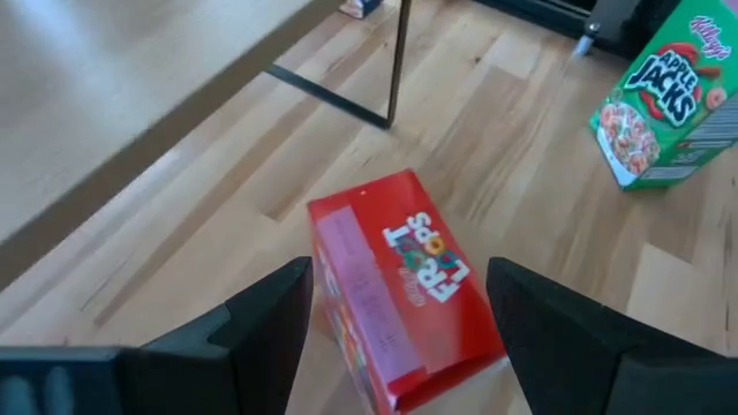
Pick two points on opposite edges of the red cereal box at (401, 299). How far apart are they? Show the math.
Real size ≈ 6.9 cm
Opposite edges: (344, 191), (448, 389)
Size in pixels = √((448 - 344)² + (389 - 191)²) = 224 px
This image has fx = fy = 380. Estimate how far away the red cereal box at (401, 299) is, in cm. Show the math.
Distance from the camera = focal length × real size / size in pixels = 380 × 6.9 / 224 = 11.7 cm
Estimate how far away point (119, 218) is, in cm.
25.4
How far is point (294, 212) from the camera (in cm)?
26.3
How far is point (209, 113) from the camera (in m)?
0.123
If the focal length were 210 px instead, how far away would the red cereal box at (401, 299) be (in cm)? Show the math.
Distance from the camera = focal length × real size / size in pixels = 210 × 6.9 / 224 = 6.5 cm
